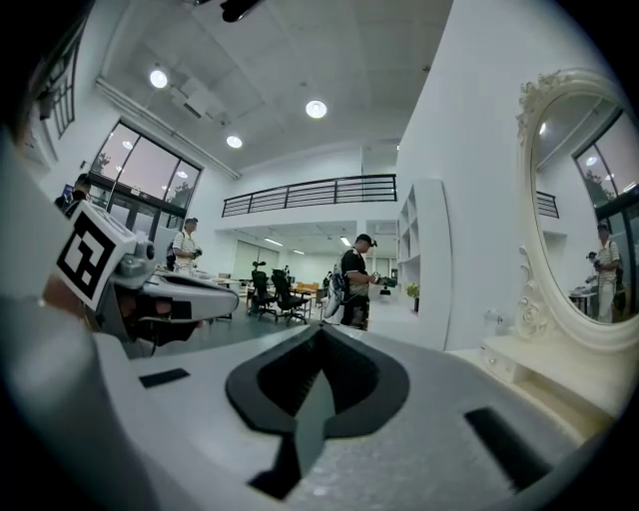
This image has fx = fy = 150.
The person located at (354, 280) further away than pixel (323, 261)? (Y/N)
N

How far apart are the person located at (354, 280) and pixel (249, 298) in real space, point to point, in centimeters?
around 341 cm

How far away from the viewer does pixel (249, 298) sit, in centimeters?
around 394 cm

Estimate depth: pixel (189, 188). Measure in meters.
around 4.22 m

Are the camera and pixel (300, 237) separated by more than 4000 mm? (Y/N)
Y

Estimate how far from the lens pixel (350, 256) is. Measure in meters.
around 1.96 m

